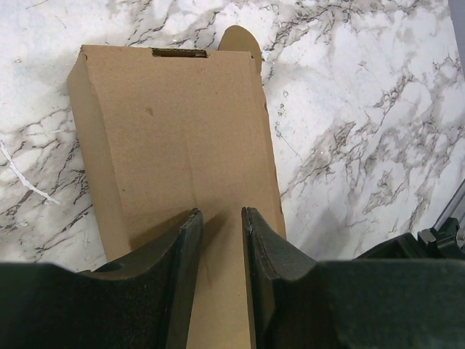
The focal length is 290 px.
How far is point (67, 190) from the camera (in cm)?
16.4
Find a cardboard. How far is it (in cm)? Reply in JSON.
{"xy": [173, 126], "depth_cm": 14.0}
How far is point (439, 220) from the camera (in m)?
0.418
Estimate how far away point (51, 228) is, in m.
0.160
